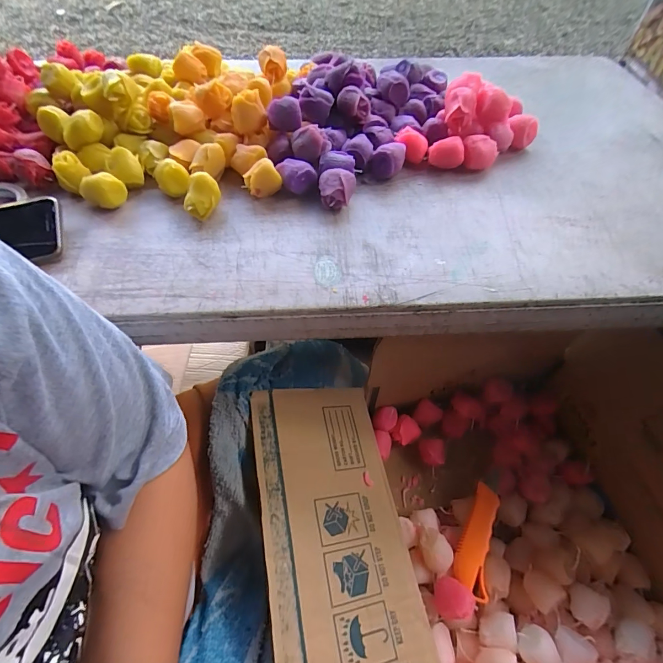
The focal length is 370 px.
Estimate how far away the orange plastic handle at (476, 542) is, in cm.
46.4
